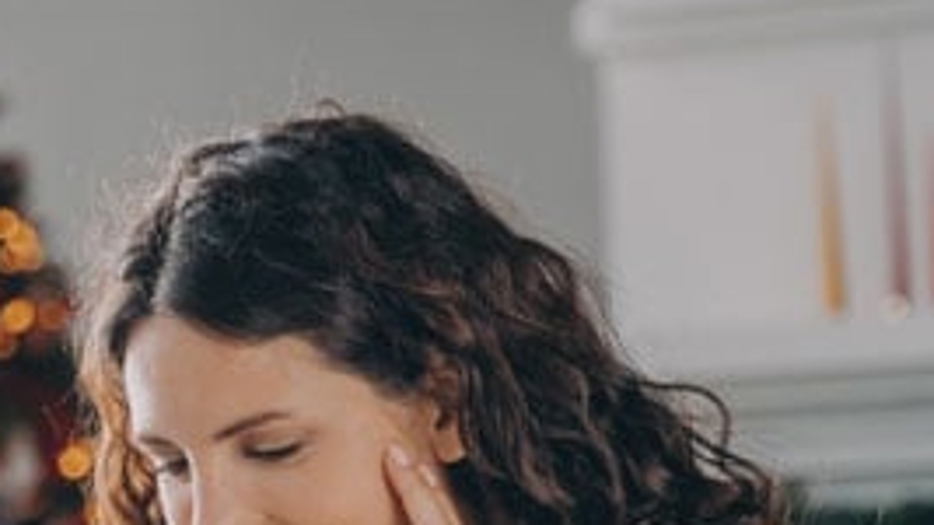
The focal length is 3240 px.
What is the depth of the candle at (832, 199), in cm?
359.6
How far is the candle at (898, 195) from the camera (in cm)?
357.8
